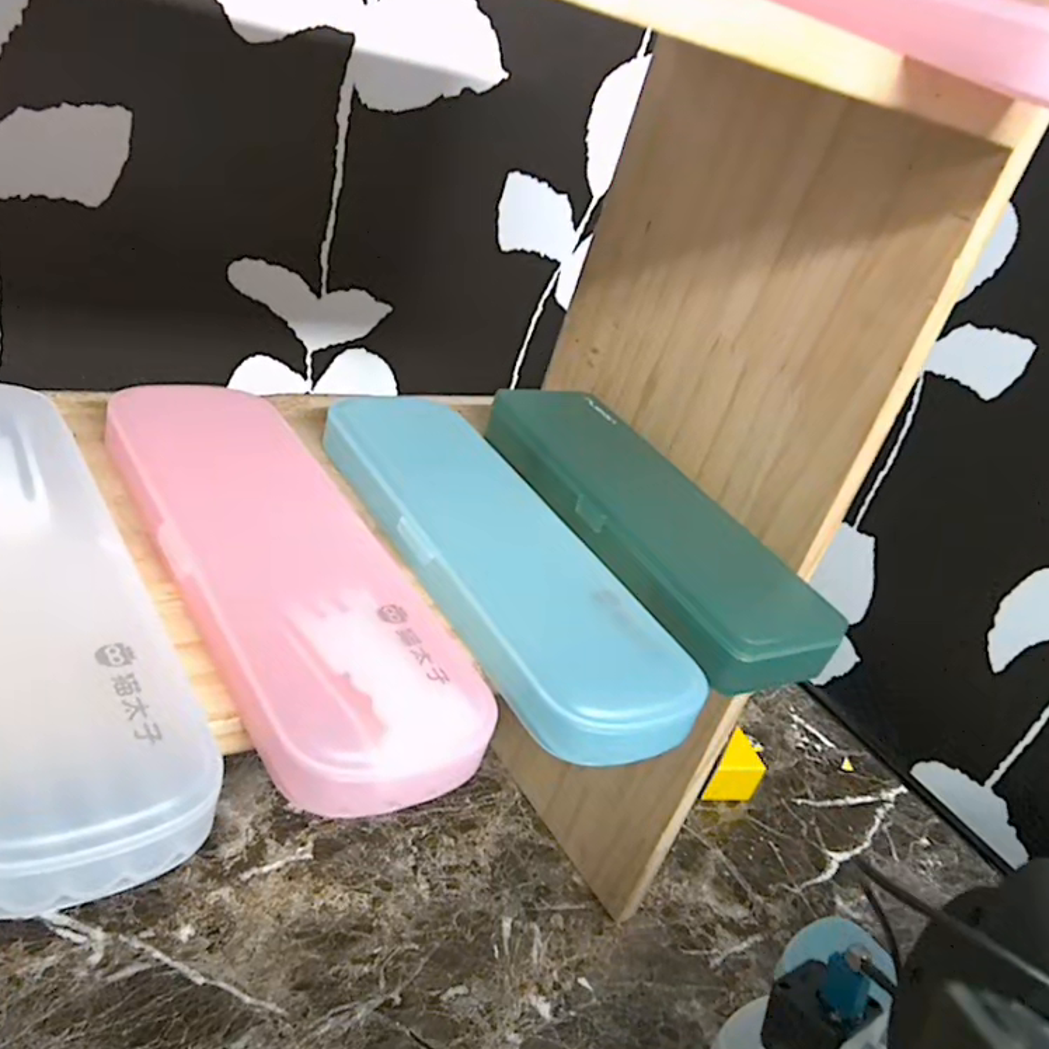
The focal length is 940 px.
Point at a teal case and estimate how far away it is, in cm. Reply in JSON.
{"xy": [713, 584], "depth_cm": 38.8}
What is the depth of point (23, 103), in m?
0.477
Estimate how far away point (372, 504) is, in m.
0.397
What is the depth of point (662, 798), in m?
0.506
